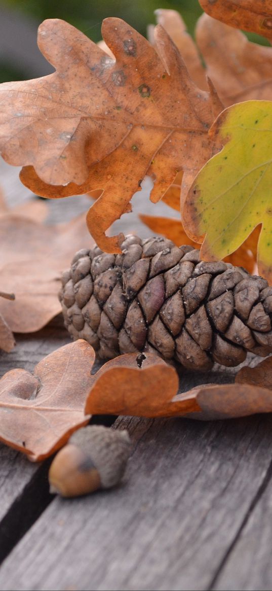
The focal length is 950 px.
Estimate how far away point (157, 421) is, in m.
0.242
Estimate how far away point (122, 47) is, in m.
0.260
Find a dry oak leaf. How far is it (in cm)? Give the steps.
Location: (182, 237)
Opposite edges: (140, 214), (255, 258)
Span in pixels = √((255 − 140)² + (258 − 214)²) = 123 px
Real span ≈ 3.9 cm
Distance = focal length × real span ÷ span in pixels = 950 × 3.9 ÷ 123 = 30.1 cm
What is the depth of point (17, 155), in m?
0.246
